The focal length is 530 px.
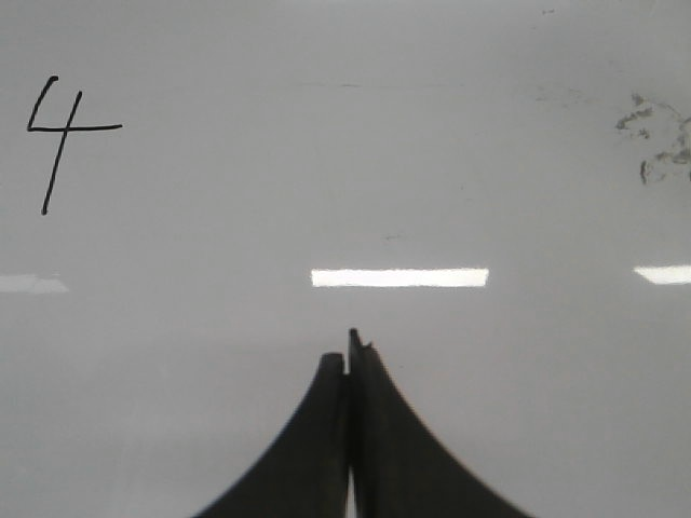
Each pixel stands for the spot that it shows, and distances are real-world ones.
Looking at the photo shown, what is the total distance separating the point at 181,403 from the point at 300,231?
124 mm

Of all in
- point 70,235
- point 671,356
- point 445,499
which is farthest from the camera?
point 70,235

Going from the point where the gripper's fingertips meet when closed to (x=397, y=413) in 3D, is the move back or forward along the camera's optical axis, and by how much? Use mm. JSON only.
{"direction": "back", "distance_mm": 31}

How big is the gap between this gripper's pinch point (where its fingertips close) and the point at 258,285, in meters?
0.215

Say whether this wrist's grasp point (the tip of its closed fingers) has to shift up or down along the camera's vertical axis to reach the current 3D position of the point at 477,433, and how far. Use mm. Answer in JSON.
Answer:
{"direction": "down", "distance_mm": 76}

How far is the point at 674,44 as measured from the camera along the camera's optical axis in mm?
334

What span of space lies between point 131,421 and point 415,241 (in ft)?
0.657

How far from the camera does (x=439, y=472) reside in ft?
0.229

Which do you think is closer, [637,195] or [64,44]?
[637,195]

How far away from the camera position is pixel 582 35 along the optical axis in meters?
0.337

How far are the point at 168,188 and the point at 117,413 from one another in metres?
0.139

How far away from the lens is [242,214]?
331 mm

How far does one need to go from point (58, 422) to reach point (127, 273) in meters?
0.096

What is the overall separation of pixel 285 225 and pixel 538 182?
15.6 cm

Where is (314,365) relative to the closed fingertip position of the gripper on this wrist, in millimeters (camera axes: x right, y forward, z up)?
(-19, 200, -39)

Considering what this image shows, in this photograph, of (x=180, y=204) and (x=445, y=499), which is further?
(x=180, y=204)

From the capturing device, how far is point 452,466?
0.072m

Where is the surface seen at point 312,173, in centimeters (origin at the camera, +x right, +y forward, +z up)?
(-1.9, 33.3, 4.6)

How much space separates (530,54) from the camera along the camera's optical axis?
0.337 metres

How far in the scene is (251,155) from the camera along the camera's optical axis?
0.336 meters

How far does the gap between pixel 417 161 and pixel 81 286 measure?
0.221 metres

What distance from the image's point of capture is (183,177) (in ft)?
1.102

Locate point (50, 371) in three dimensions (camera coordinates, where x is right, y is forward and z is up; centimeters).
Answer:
(-17.5, 32.2, -7.5)

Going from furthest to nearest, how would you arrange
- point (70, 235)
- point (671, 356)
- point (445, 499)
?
1. point (70, 235)
2. point (671, 356)
3. point (445, 499)

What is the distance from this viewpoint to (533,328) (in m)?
0.314

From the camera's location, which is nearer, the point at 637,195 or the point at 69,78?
the point at 637,195

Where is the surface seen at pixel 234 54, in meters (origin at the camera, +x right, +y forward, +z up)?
(-0.069, 0.346, 0.124)
